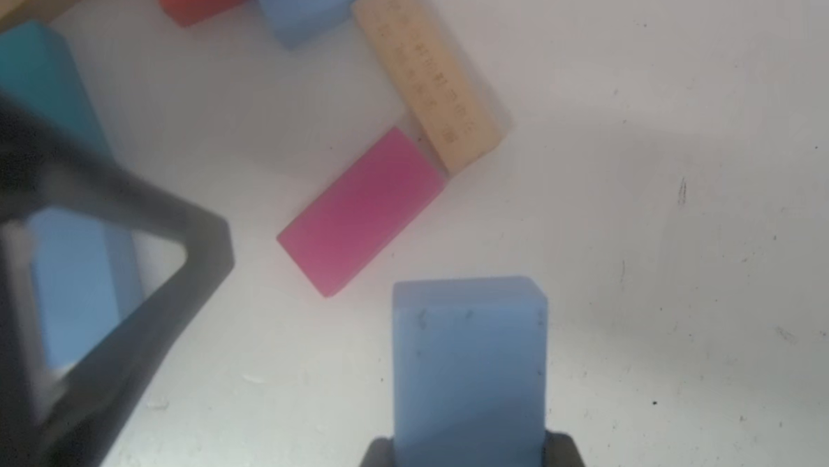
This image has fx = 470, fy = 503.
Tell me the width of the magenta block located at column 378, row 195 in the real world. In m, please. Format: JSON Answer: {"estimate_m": 0.03}
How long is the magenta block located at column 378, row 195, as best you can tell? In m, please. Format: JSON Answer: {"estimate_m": 0.06}
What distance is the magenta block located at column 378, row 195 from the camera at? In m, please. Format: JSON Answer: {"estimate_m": 0.17}
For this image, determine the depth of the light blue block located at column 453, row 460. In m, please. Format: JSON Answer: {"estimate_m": 0.08}
